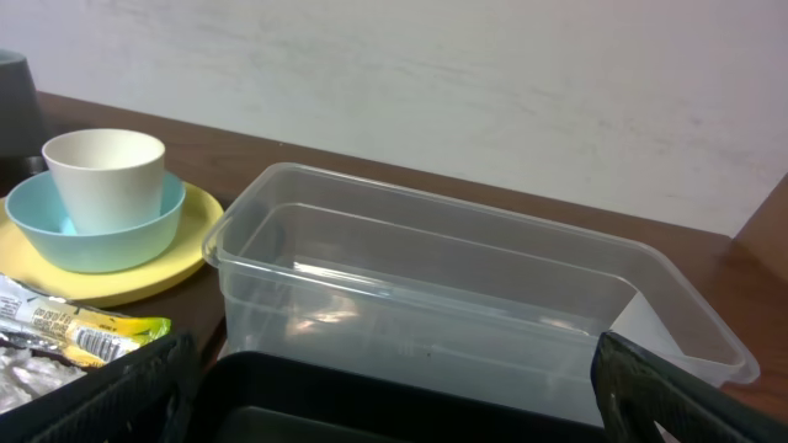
Pulling the blue bowl at (x=99, y=240) to centre it in the picture: is the leading edge its left or right side? -> right
If the gripper moved left, as seen from its wrist camera, would that carry it toward the white cup at (x=105, y=172)? -> yes
With the camera held level facing south, which way from centre lies the white cup at (x=105, y=172), east or west? -> east
